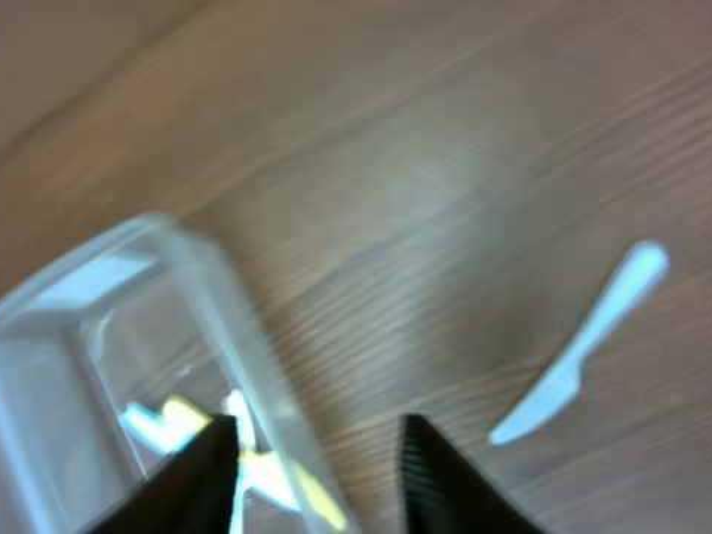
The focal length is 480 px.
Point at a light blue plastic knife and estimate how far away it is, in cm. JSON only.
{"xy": [576, 349], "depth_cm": 33.6}
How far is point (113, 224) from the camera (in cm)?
43.8
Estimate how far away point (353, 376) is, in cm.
37.7
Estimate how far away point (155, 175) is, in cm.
42.8
